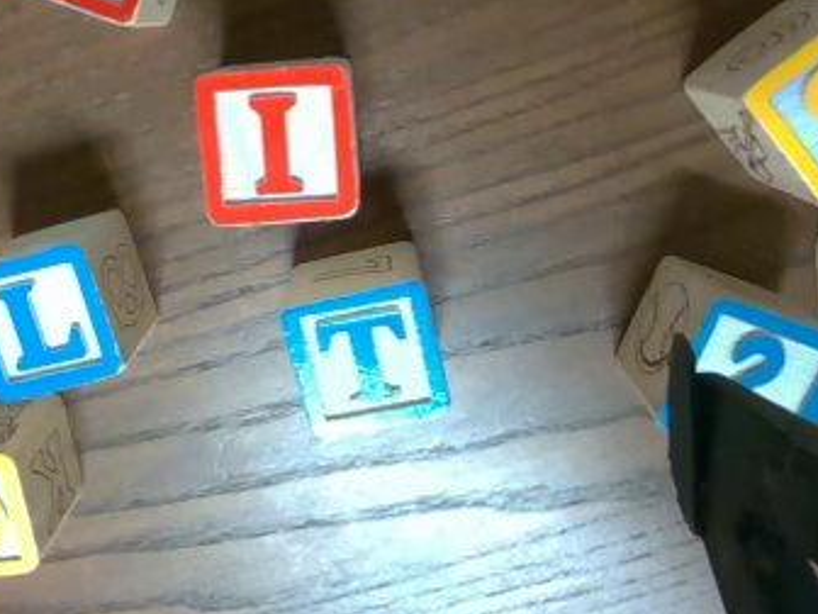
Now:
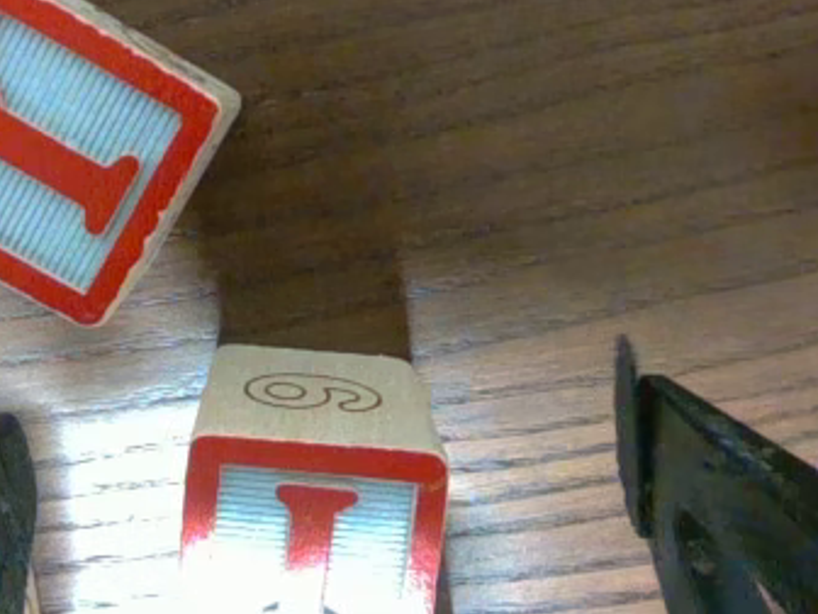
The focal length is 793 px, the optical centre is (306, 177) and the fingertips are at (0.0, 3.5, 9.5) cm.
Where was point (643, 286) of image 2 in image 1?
out of view
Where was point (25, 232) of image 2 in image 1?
out of view
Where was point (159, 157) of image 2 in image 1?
out of view
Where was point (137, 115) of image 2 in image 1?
out of view
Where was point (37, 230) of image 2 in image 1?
out of view
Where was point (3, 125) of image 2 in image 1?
out of view
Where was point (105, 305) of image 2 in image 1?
[133, 9]
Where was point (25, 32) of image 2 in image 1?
out of view
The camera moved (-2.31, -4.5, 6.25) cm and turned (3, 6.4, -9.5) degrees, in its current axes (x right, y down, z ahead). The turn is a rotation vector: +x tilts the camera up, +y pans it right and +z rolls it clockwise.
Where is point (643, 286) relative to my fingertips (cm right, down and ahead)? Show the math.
Match in image 1: out of view, so can't triangulate
Depth by eye ≈ 11.9 cm
Right of the camera = (x - centre x) × depth / focal length = (643 - 306) × 11.9 / 793 = 5.1 cm
Down from the camera = (y - centre y) × depth / focal length = (286 - 177) × 11.9 / 793 = 1.6 cm
From the fingertips = (right, down, depth) - fingertips = (5.1, 1.6, 11.9) - (0.0, 3.5, 9.5) = (5.1, -1.9, 2.4) cm
Between the fingers? no
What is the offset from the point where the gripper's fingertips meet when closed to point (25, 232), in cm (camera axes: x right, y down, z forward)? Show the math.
Match in image 1: out of view, so can't triangulate
Depth by eye ≈ 8.5 cm
Right of the camera = (x - centre x) × depth / focal length = (25 - 306) × 8.5 / 793 = -3.0 cm
Down from the camera = (y - centre y) × depth / focal length = (232 - 177) × 8.5 / 793 = 0.6 cm
From the fingertips = (right, down, depth) - fingertips = (-3.0, 0.6, 8.5) - (0.0, 3.5, 9.5) = (-3.0, -2.9, -1.0) cm
Between the fingers? no
